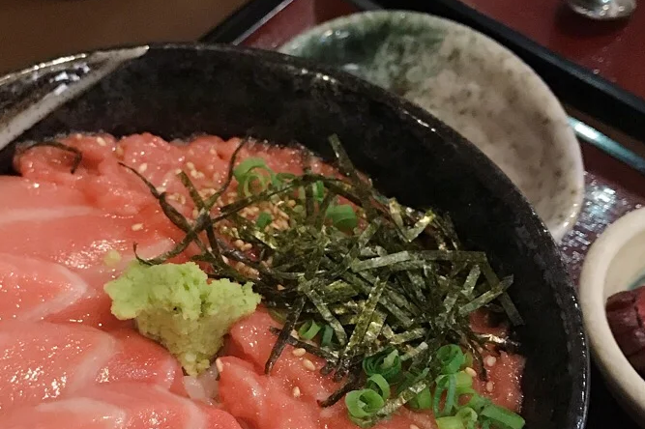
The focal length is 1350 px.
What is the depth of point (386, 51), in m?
0.388
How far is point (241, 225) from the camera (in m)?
0.312
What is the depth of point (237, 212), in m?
0.312
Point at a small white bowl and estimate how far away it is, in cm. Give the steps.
Pixel: (463, 95)
Edge pixels: (338, 17), (583, 176)
Apparent span = sqrt((583 - 338)^2 + (176 - 17)^2) = 292 px
Actual span: about 8.2 cm
Depth = focal length * actual span / apparent span = 1350 * 8.2 / 292 = 37.9 cm
